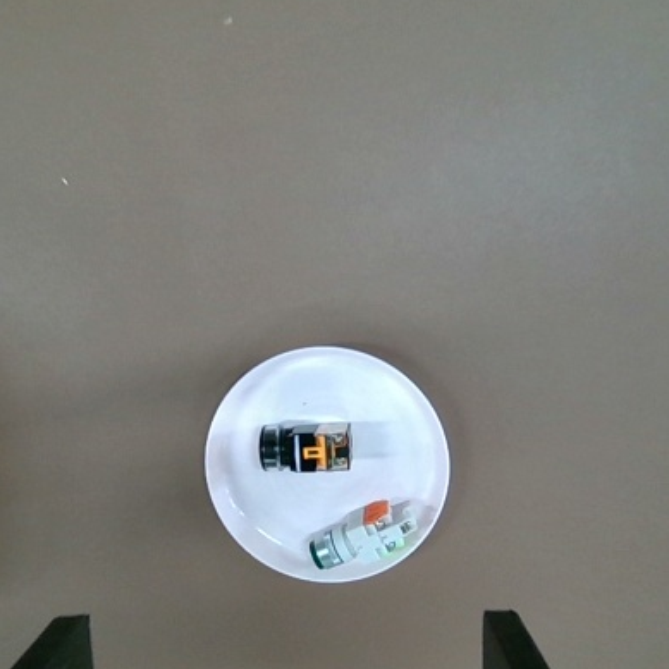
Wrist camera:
The straight-line distance between the gripper tips and the switch near [306, 451] is 13 inches.
